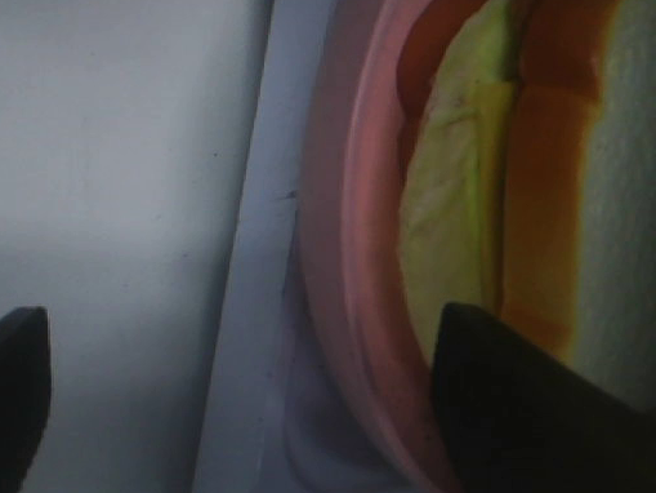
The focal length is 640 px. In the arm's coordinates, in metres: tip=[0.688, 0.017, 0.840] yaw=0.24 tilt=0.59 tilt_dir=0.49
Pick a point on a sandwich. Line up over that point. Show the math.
Sandwich: pixel (501, 198)
Going straight down, the gripper lands at: (71, 229)
Offset right in the picture ~ 0.096 m
Offset up in the picture ~ 0.014 m
Picture right, in the arm's axes = (cos(yaw), sin(yaw)) = (cos(0.24), sin(0.24)) = (0.971, 0.238)
Picture up, in the arm's axes = (-sin(yaw), cos(yaw)) = (-0.238, 0.971)
Move = offset right * picture right + offset up * picture up = 0.096 * (0.971, 0.238) + 0.014 * (-0.238, 0.971) = (0.090, 0.036) m
Target = tip + move = (0.688, 0.017) + (0.090, 0.036) = (0.778, 0.053) m
Distance to move = sqrt(0.090**2 + 0.036**2) = 0.097 m
Lined up already (within 0.02 m)? 0.097 >= 0.02, so no
